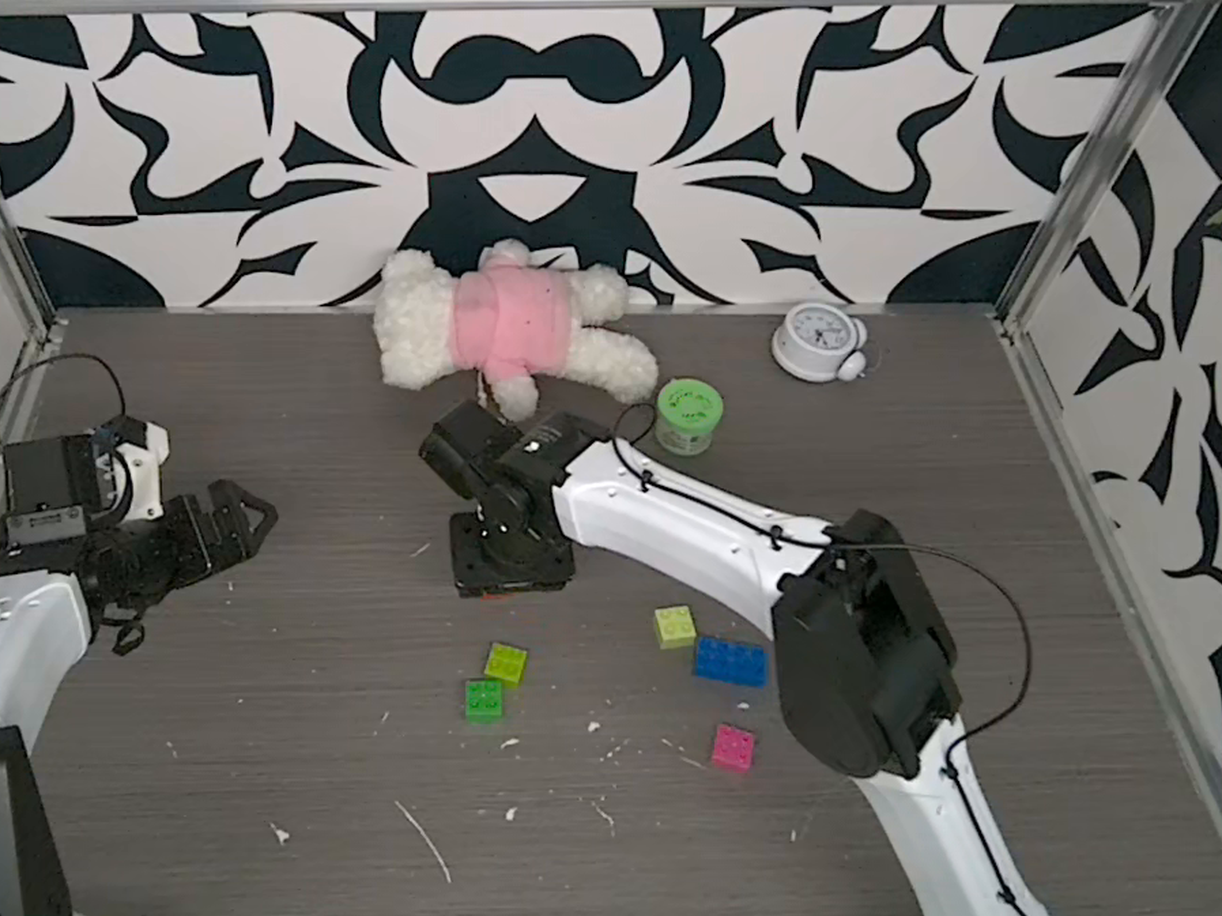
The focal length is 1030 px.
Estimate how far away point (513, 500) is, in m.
0.701
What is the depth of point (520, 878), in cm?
83.4
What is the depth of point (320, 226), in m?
1.179
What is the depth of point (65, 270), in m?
1.215
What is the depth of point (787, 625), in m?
0.548
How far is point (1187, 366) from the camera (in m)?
0.982
